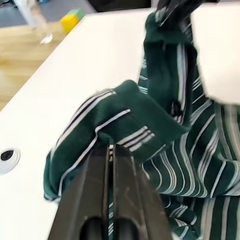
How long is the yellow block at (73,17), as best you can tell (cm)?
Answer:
9.9
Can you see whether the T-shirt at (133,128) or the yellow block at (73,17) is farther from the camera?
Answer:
yellow block
